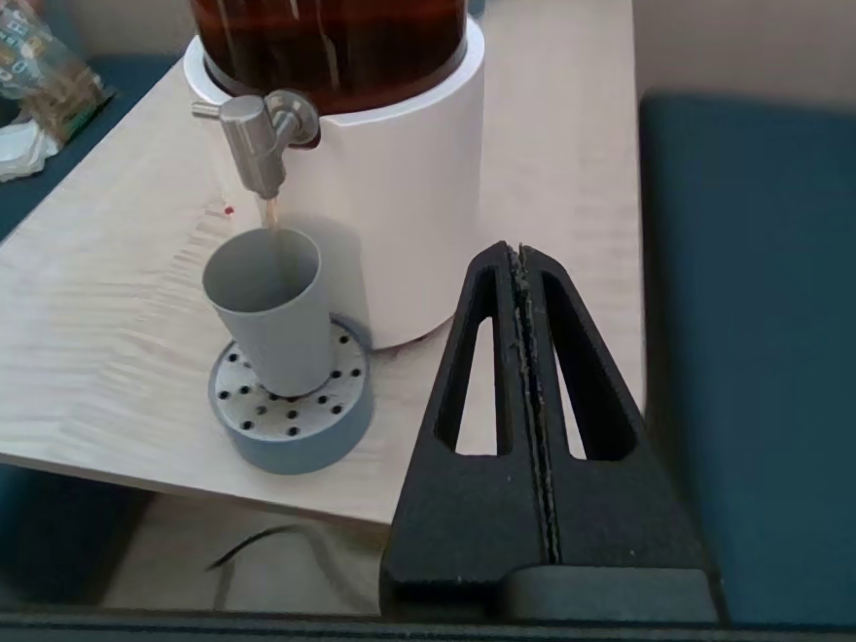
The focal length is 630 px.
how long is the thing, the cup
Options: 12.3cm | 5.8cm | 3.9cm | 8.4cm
12.3cm
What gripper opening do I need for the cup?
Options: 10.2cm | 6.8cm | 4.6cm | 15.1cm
6.8cm
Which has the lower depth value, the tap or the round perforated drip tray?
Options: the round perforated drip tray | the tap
the tap
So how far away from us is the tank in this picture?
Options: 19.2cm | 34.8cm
34.8cm
